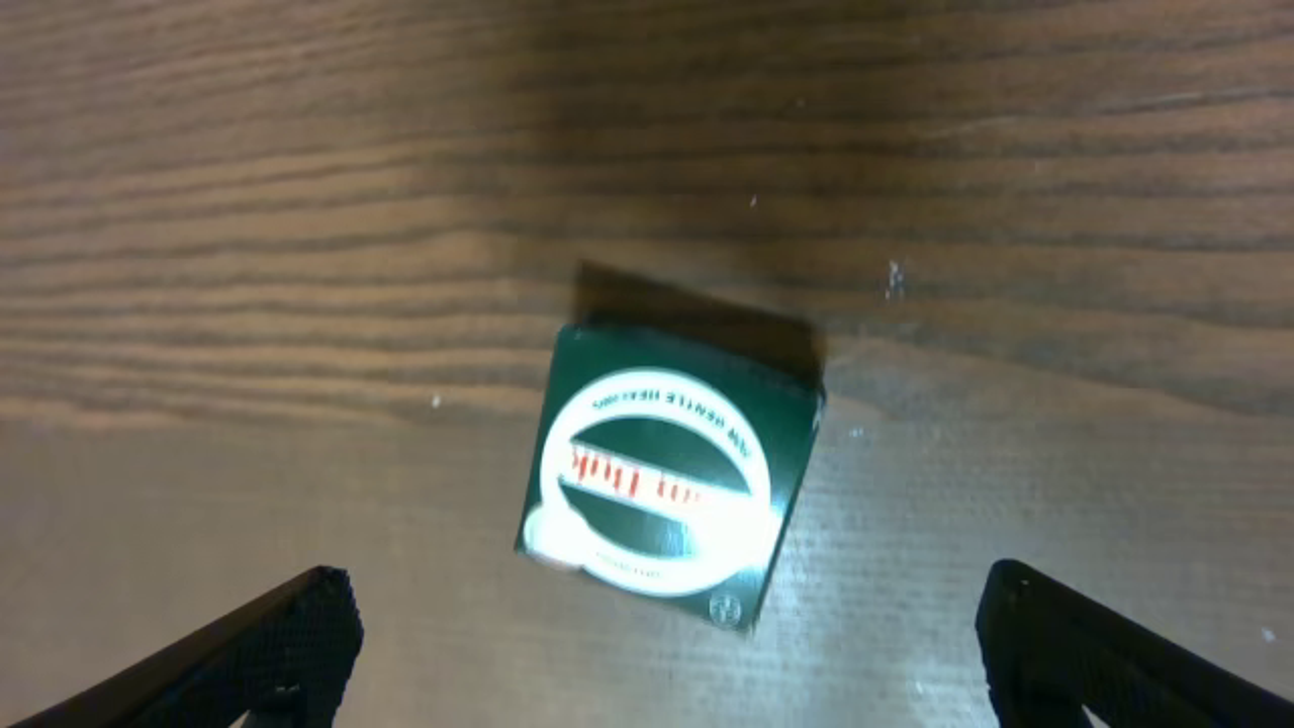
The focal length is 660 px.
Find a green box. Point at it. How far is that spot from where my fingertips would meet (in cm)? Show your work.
Where the fingertips would meet: pixel (646, 598), depth ~ 9.5 cm
Green box: pixel (672, 470), depth ~ 15.5 cm
Ahead = object depth - fingertip depth = 15.5 - 9.5 = 6.0 cm
Right of the fingertips ~ 0.5 cm
Down from the fingertips ~ -0.9 cm
Straight-line distance = sqrt(ahead**2 + right**2 + down**2) = sqrt(6.0**2 + 0.5**2 + (-0.9)**2) = 6.1 cm
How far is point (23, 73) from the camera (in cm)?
20.6
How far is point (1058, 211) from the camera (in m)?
0.152
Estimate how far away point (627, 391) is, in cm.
15.4
